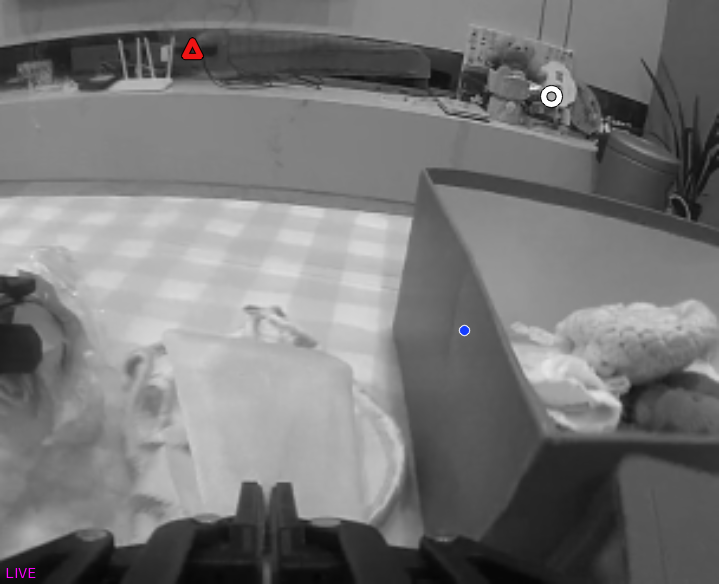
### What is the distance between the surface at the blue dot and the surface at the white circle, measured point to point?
Straight line: 1725 millimetres.

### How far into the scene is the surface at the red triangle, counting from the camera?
Maybe 1686 millimetres.

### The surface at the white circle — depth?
Its depth is about 1673 millimetres.

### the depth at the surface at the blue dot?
It's about 218 millimetres away.

